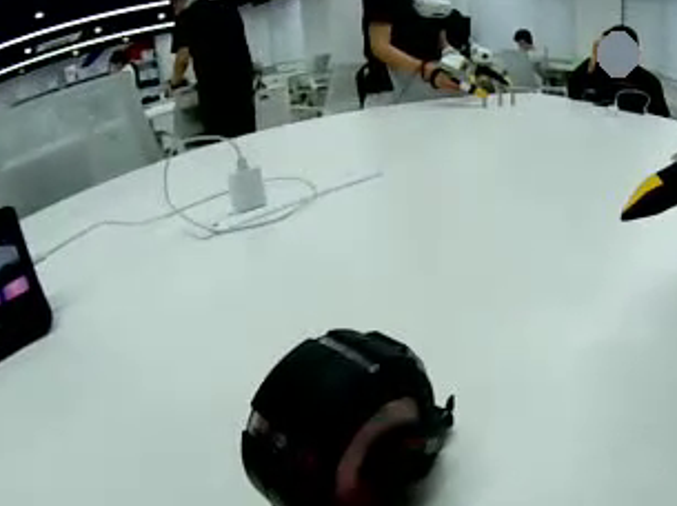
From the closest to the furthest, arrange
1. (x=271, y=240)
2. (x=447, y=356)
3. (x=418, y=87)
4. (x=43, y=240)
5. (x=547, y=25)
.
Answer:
1. (x=447, y=356)
2. (x=271, y=240)
3. (x=43, y=240)
4. (x=418, y=87)
5. (x=547, y=25)

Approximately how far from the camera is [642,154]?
88.6 centimetres

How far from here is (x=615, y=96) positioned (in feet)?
4.899

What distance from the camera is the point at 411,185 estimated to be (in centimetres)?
67.2

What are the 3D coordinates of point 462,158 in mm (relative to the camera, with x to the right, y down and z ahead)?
(213, -173, 806)

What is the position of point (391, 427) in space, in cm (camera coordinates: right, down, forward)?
(2.0, 6.6, 16.9)

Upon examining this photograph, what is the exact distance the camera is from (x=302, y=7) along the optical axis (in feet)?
19.417

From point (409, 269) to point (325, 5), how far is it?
6374mm

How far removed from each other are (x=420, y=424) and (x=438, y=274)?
9.47 inches

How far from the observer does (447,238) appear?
1.598ft

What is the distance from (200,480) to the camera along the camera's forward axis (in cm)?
23.4

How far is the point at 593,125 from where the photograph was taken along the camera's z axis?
1214mm

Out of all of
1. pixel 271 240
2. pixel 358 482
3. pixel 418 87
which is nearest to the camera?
pixel 358 482

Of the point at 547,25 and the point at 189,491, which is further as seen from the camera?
the point at 547,25

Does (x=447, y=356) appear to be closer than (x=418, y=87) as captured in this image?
Yes

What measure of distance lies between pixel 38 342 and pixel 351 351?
0.383m

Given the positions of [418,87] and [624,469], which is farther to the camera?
[418,87]

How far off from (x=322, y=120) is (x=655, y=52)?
206.05 inches

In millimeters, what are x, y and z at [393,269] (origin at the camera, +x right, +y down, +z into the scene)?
(51, 15, 432)

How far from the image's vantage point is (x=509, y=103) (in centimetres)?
158.6

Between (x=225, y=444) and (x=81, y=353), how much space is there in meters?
0.200

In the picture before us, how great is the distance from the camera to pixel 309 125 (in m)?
1.288

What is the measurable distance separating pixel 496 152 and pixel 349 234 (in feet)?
1.534
